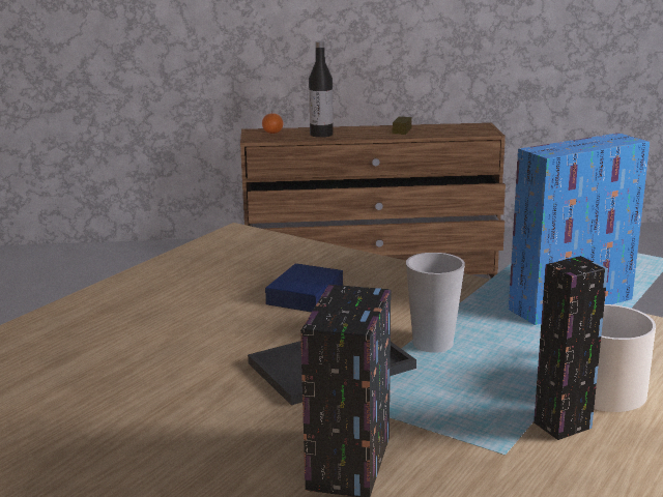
Q: Which lies at a shorter distance from the camera: pixel (598, 297) or the cup at (434, 298)?
A: pixel (598, 297)
Q: Is pixel (613, 324) or is the box at (301, 287) the farther one from the camera?
A: box at (301, 287)
Q: Which of these two is further from the camera: pixel (622, 143), pixel (332, 459)?
A: pixel (622, 143)
